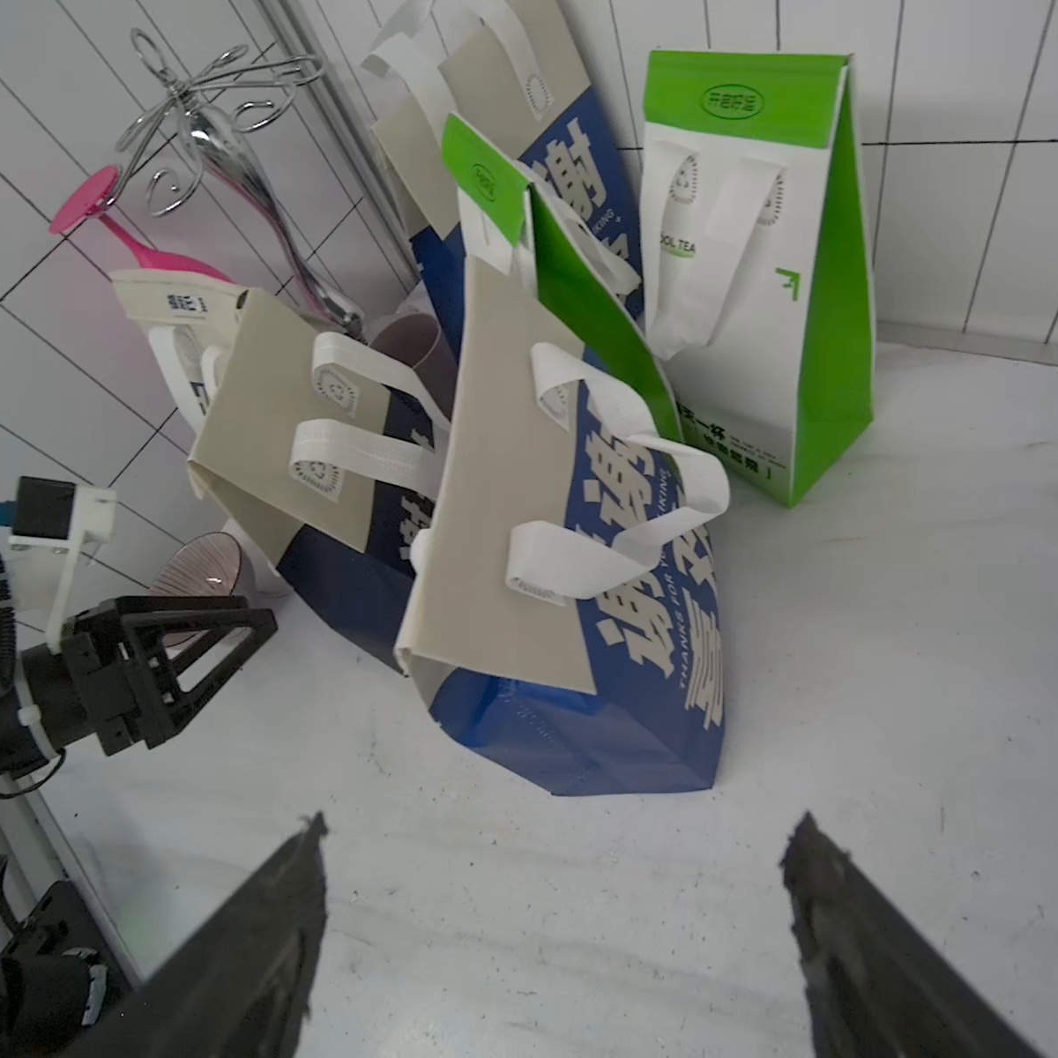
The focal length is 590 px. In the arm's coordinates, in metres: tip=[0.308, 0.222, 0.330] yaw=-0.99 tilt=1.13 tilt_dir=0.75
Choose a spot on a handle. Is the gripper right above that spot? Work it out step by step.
Handle: pixel (561, 563)
Spot straight below the gripper: (743, 960)
Gap right in the picture ≈ -0.032 m
Gap up in the picture ≈ 0.115 m
Picture right, in the arm's axes = (cos(yaw), sin(yaw)) = (cos(-0.99), sin(-0.99)) = (0.549, -0.836)
Picture up, in the arm's axes = (-sin(yaw), cos(yaw)) = (0.836, 0.549)
Move = gap right × picture right + gap up × picture up = -0.032 × (0.549, -0.836) + 0.115 × (0.836, 0.549) = (0.079, 0.090) m
Goal = tip + move = (0.308, 0.222) + (0.079, 0.090) = (0.387, 0.312) m
Length of the move = √(0.079² + 0.090²) = 0.120 m
Lined up (within 0.02 m)? 0.120 ≥ 0.02, so no
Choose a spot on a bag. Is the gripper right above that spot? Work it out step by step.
Bag: pixel (761, 321)
Spot straight below the gripper: (743, 960)
Gap right in the picture ≈ 0.075 m
Gap up in the picture ≈ 0.287 m
Picture right, in the arm's axes = (cos(yaw), sin(yaw)) = (cos(-0.99), sin(-0.99)) = (0.549, -0.836)
Picture up, in the arm's axes = (-sin(yaw), cos(yaw)) = (0.836, 0.549)
Move = gap right × picture right + gap up × picture up = 0.075 × (0.549, -0.836) + 0.287 × (0.836, 0.549) = (0.281, 0.095) m
Goal = tip + move = (0.308, 0.222) + (0.281, 0.095) = (0.589, 0.317) m
Length of the move = √(0.281² + 0.095²) = 0.297 m
Lined up (within 0.02 m)? 0.297 ≥ 0.02, so no
